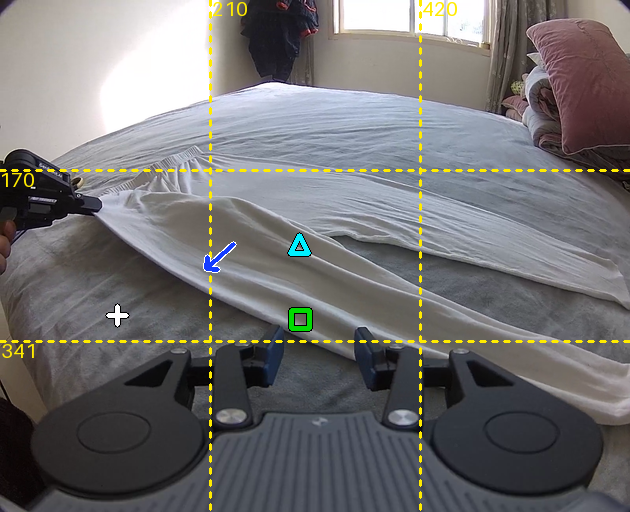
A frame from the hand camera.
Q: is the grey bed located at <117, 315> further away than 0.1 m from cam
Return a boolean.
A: True
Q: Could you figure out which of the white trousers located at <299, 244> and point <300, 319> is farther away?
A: white trousers located at <299, 244>
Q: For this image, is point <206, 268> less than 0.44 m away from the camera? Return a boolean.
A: True
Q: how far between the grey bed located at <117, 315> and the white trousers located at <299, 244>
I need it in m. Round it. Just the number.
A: 0.17
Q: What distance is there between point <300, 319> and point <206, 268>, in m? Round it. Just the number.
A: 0.10
